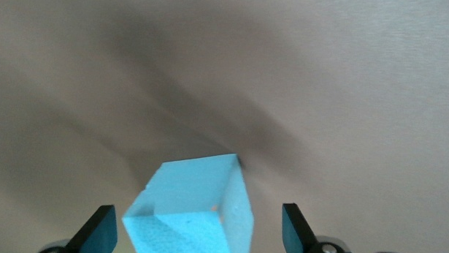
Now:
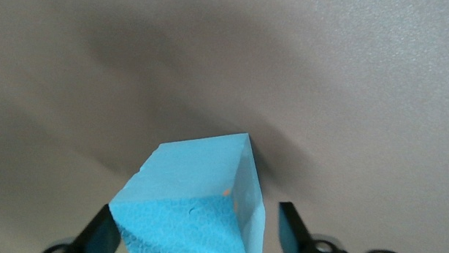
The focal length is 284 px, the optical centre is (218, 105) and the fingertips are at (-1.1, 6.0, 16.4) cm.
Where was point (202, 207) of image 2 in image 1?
[196, 220]
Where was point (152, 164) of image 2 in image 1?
[156, 182]
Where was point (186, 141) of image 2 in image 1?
[184, 160]
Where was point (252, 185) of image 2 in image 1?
[239, 198]
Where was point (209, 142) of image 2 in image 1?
[203, 162]
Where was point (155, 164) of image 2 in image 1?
[158, 183]
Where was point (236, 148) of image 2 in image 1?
[225, 168]
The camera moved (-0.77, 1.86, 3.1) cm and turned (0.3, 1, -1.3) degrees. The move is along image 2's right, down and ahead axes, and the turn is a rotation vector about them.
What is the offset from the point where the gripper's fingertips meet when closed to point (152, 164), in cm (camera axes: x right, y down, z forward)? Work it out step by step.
Same point in image 1: (156, 182)
Lens distortion: small
Without the rotation = (156, 182) rotated by (-0.3, -1, 1.3) degrees = (149, 182)
Parallax in y = 182 - 164 = 18 px
Pixels from centre = 182 - 105 = 77 px
Depth = (focal length · move down - pixels from centre · move ahead) / parallax = (284 · 1.86 - 77 · 3.1) / 18 = (528.24 - 238.7) / 18 = 289.54 / 18 = 16.1 cm
Right of the camera = (x - centre x) · depth / focal length = (152 - 218) · 16.1 / 284 = -3.7 cm
Down from the camera = (y - centre y) · depth / focal length = (164 - 105) · 16.1 / 284 = 3.3 cm
From the fingertips = (right, down, depth) - fingertips = (-3.7, 3.3, 16.1) - (-1.1, 6.0, 16.4) = (-2.6, -2.7, -0.3) cm
Would closing now pinch that exact spot? no
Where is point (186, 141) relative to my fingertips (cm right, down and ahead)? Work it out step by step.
Same point in image 1: (184, 160)
Lens distortion: small
Without the rotation = (184, 160) rotated by (-0.3, -1, 1.3) degrees = (178, 161)
Parallax in y = 161 - 141 = 20 px
Pixels from centre = 161 - 105 = 56 px
Depth = (focal length · move down - pixels from centre · move ahead) / parallax = (284 · 1.86 - 56 · 3.1) / 20 = (528.24 - 173.6) / 20 = 354.64 / 20 = 17.7 cm
Right of the camera = (x - centre x) · depth / focal length = (186 - 218) · 17.7 / 284 = -2.0 cm
Down from the camera = (y - centre y) · depth / focal length = (141 - 105) · 17.7 / 284 = 2.2 cm
From the fingertips = (right, down, depth) - fingertips = (-2.0, 2.2, 17.7) - (-1.1, 6.0, 16.4) = (-0.9, -3.8, 1.3) cm
Would closing now pinch that exact spot? no
